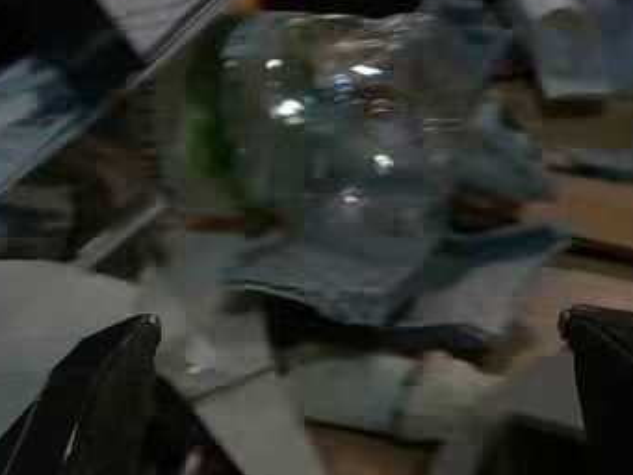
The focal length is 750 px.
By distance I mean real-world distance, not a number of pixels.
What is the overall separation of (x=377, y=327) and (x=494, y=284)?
0.113 ft

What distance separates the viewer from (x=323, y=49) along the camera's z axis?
22.3cm

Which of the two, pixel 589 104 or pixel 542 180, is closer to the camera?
pixel 542 180

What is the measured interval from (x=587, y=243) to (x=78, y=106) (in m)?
0.154

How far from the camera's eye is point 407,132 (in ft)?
0.694

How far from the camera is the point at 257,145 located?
0.700ft

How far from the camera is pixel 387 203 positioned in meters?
0.207

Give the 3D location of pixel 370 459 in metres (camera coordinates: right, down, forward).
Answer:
(0.012, 0.049, 0.171)

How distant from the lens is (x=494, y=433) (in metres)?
0.151

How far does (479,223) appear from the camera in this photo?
0.225 meters

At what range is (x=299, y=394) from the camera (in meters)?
0.183

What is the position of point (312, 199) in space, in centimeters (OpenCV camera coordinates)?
(-0.1, -1.1, 21.0)

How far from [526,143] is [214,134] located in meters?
0.096

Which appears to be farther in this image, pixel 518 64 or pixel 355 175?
pixel 518 64

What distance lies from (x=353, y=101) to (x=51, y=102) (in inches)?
3.18

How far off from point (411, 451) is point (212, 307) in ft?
0.214

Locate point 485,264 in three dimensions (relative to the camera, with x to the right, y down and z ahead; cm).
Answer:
(4.6, 0.7, 21.0)

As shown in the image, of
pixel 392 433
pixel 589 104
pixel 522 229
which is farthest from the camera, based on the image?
pixel 589 104

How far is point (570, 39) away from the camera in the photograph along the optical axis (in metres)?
0.308

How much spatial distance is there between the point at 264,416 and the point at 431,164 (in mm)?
83

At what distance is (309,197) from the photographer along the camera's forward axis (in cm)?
21.0

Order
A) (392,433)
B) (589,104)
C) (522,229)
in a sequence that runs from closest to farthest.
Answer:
(392,433) → (522,229) → (589,104)

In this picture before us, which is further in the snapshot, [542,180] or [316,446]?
[542,180]
